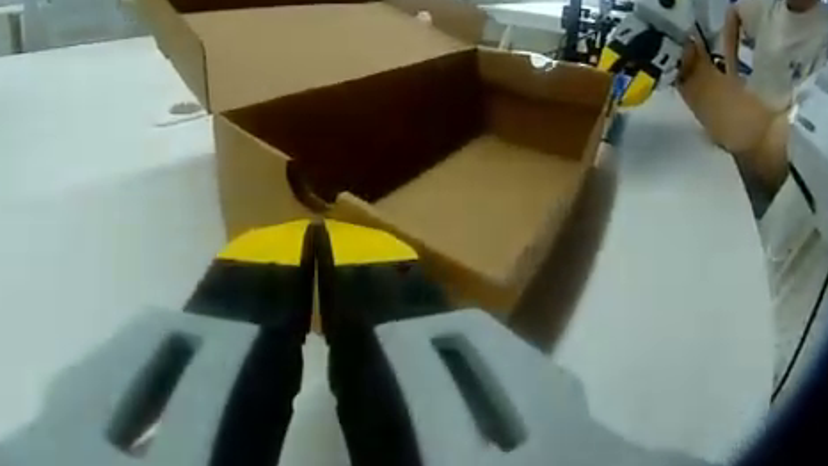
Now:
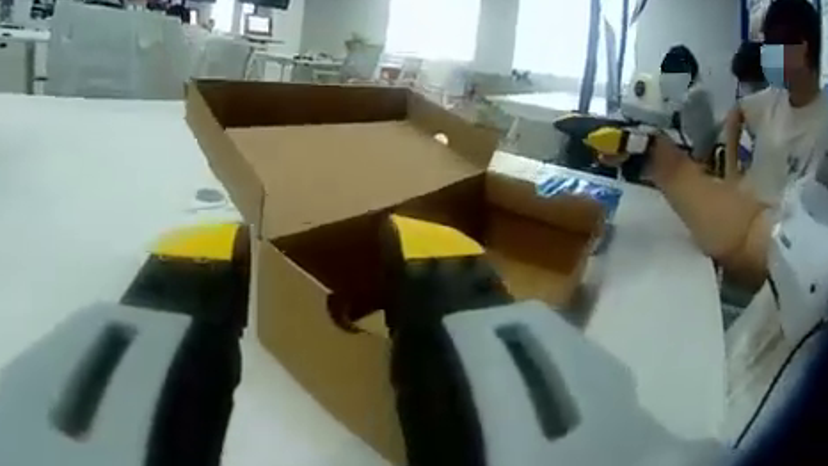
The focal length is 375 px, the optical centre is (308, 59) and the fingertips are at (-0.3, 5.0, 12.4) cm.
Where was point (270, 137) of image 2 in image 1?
[229, 16]
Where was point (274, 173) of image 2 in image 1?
[228, 47]
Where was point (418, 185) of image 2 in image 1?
[399, 59]
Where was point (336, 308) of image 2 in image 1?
[296, 177]
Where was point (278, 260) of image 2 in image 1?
[230, 131]
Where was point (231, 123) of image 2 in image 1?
[188, 9]
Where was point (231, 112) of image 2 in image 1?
out of view
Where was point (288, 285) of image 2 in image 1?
[239, 152]
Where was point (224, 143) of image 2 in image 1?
[177, 25]
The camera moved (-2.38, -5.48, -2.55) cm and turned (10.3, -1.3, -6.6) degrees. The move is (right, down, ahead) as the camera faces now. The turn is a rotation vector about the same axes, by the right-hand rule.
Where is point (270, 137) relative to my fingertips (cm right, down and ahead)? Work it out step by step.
Match in image 1: (229, 16)
Lens distortion: small
Without the rotation = (229, 16) rotated by (-10.3, 1.3, 6.6) degrees = (240, 75)
Disparity in y = 75 - 137 = -62 px
Pixels from centre = 75 - 59 = 16 px
Depth = (focal length × move down - pixels from centre × move ahead) / disparity = (375 × (-5.48) - 16 × (-2.55)) / (-62) = (-2055 - (-40.8)) / (-62) = -2014.2 / (-62) = 32.5 cm
Right of the camera ≈ -3.3 cm
Down from the camera ≈ 7.0 cm
Offset = (right, down, depth) - fingertips = (-3.3, 7.0, 32.5) - (-0.3, 5.0, 12.4) = (-3.0, 2.0, 20.1) cm
Between the fingers? no
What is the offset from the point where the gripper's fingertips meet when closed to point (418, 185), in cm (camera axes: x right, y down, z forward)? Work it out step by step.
Match in image 1: (399, 59)
Lens distortion: too large to triangulate
Depth by eye ≈ 31.7 cm
Right of the camera ≈ 10.0 cm
Down from the camera ≈ 11.5 cm
Offset = (right, down, depth) - fingertips = (10.0, 11.5, 31.7) - (-0.3, 5.0, 12.4) = (10.3, 6.5, 19.3) cm
Between the fingers? no
